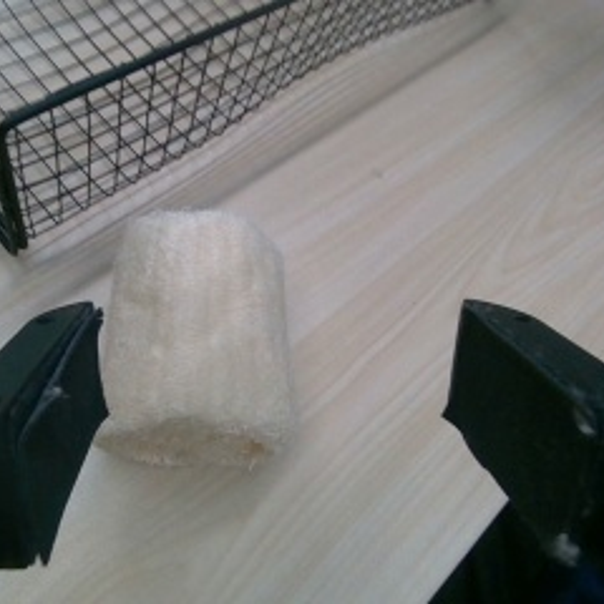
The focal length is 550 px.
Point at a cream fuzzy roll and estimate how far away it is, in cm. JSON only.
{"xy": [195, 356], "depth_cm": 16.0}
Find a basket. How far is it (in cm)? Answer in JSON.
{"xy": [56, 94], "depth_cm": 16.0}
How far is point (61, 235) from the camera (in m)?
0.23
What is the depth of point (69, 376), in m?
0.09
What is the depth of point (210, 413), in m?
0.15
